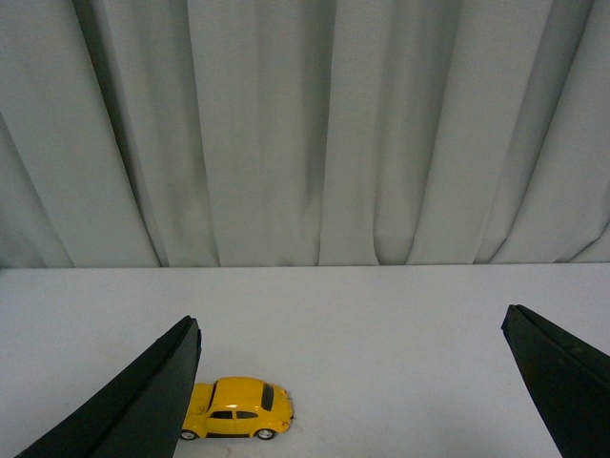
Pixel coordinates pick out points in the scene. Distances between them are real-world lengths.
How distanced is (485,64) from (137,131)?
1.238 ft

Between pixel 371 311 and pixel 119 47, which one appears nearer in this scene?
pixel 119 47

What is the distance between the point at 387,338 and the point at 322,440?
0.150 m

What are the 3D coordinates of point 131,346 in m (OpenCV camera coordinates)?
(-0.206, 0.134, 0.445)

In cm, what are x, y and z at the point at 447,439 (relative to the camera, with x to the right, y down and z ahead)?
(13.0, 18.8, 34.4)

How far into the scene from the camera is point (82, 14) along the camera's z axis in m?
0.386

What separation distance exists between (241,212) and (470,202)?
0.964 ft

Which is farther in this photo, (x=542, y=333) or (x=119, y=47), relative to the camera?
(x=119, y=47)

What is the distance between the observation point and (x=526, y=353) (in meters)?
0.090

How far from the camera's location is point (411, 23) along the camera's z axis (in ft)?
1.231

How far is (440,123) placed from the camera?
1.364ft

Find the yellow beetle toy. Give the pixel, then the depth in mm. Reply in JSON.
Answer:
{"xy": [239, 408], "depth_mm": 325}

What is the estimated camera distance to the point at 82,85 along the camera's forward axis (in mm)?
404

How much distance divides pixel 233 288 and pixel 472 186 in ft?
1.114

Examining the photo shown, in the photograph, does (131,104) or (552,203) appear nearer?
(131,104)

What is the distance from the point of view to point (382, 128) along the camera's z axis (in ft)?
1.413

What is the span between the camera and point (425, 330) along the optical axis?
0.462 metres

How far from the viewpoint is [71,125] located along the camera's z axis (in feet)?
1.407
